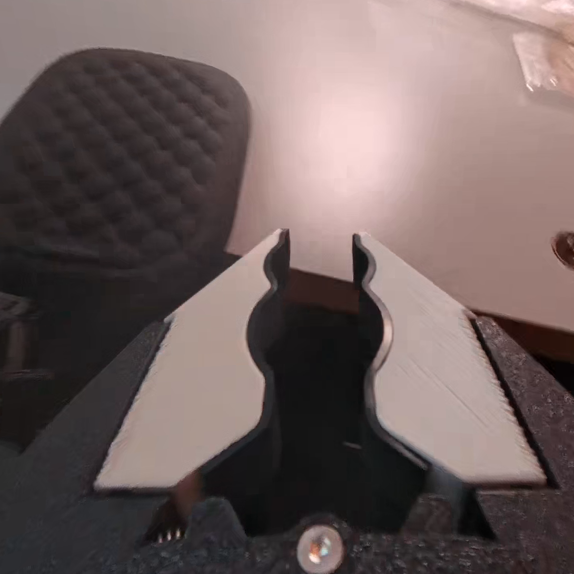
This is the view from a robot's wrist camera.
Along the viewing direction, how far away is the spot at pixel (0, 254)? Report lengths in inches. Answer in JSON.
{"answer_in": 7.6}
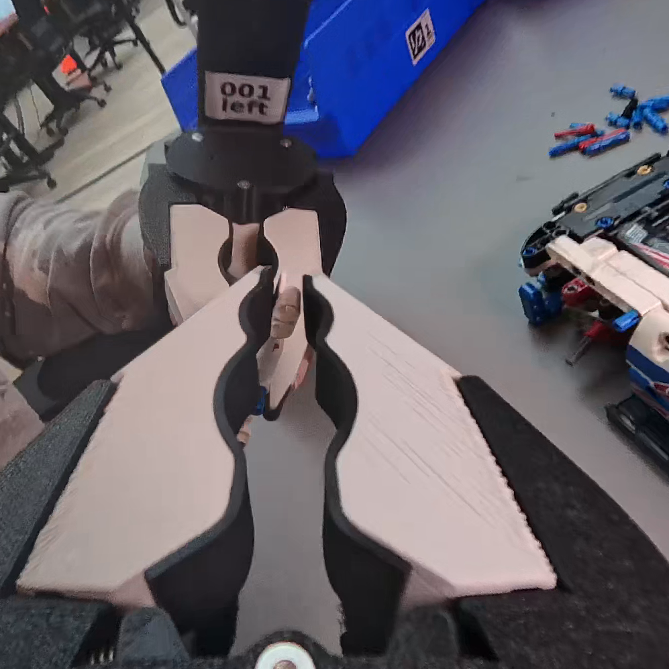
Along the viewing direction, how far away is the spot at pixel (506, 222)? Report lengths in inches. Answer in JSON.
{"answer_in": 13.0}
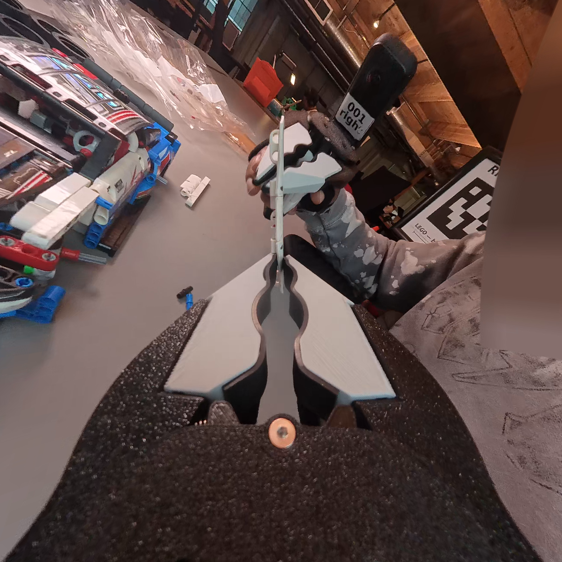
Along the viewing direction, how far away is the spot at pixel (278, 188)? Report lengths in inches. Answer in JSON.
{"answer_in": 5.2}
